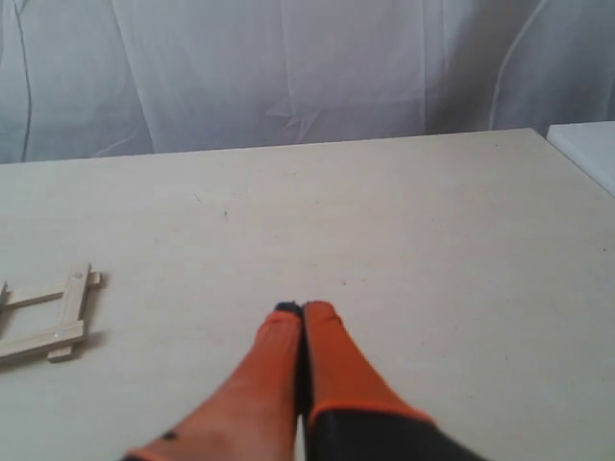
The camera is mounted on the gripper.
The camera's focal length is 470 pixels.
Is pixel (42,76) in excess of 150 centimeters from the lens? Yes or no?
no
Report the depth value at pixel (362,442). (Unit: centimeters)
I'd estimate 6.3 centimeters.
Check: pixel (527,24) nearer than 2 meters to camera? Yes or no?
yes
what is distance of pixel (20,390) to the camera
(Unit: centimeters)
Somewhere near 36.2 centimeters.
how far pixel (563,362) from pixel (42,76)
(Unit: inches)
Approximately 32.3 inches.
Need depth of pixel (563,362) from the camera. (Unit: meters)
0.356 meters or so.
